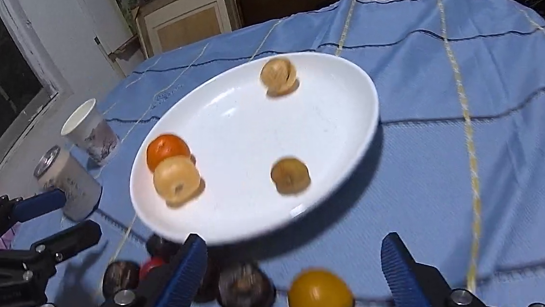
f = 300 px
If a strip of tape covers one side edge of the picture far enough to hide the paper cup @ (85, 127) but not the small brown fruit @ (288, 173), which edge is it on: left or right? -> left
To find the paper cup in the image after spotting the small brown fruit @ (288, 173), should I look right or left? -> left
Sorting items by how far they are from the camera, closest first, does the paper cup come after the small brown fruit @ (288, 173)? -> yes
